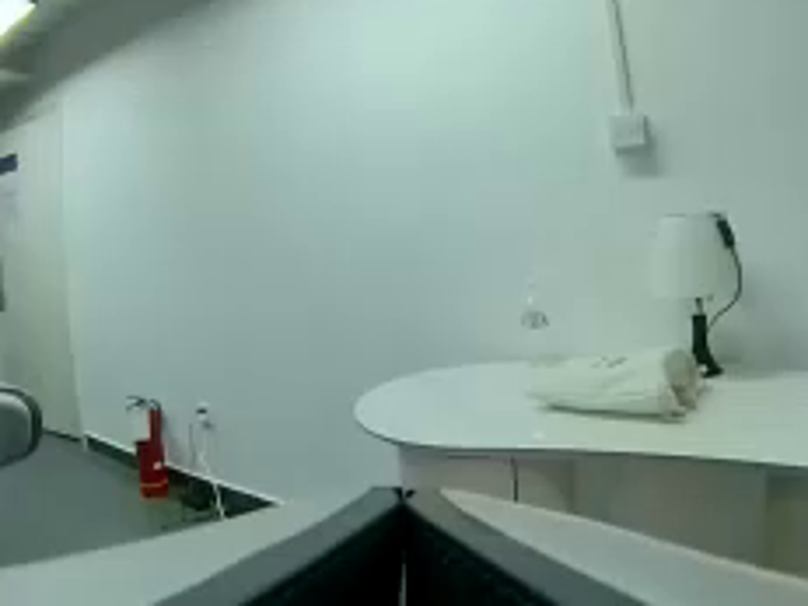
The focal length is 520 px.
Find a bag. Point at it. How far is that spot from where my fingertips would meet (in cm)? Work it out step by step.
Where the fingertips would meet: at (383, 485), depth ≈ 10.7 cm
Bag: at (627, 387), depth ≈ 92.4 cm
Forward = object depth - fingertip depth = 92.4 - 10.7 = 81.7 cm
Right of the fingertips ≈ 40.1 cm
Down from the fingertips ≈ 22.6 cm
Distance = √(forward² + right² + down²) = √(81.7² + 40.1² + 22.6²) = 93.8 cm
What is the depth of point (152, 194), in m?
2.294
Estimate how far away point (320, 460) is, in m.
1.838
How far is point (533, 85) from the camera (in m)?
1.397
